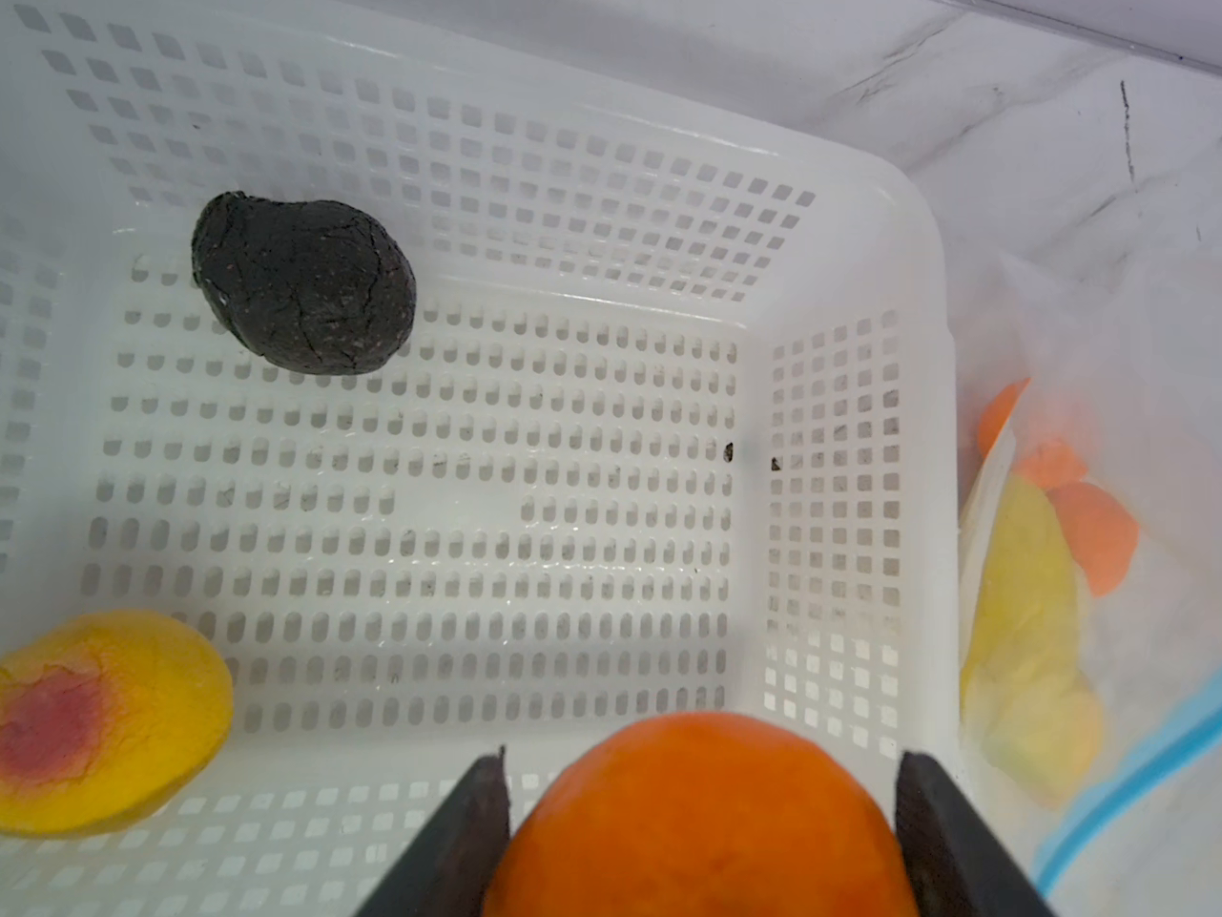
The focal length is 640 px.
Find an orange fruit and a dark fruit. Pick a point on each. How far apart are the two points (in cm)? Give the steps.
Orange fruit: at (698, 869), depth ≈ 7.2 cm
Dark fruit: at (303, 281), depth ≈ 22.5 cm
Difference across the image ≈ 16.9 cm
Depth difference = 22.5 - 7.2 = 15.3 cm
Total distance = sqrt(difference across the image^2 + depth difference^2) = sqrt(16.9^2 + 15.3^2) = 22.8 cm
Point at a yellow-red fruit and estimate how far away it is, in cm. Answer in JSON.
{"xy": [92, 726], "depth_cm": 18.5}
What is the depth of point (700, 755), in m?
0.083
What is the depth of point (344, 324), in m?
0.229
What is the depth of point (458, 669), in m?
0.274
